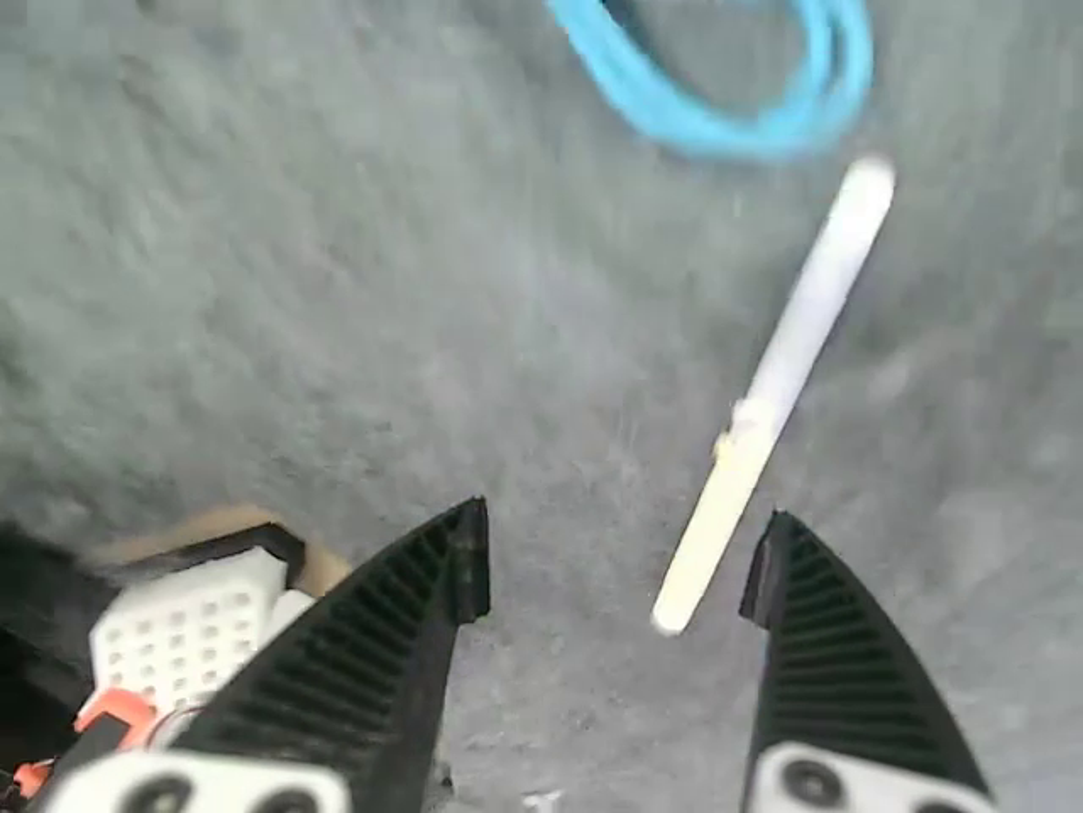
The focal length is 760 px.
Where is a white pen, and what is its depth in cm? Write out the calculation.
Pixel: (780, 388)
Edges: (657, 630), (883, 160)
Apparent size = √((883 − 657)² + (630 − 160)²) = 522 px
True size ≈ 14.9 cm
Depth = focal length × true size / apparent size = 760 × 14.9 / 522 = 21.7 cm
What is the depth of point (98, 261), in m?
0.194
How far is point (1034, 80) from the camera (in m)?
0.175
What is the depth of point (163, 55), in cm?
17.4
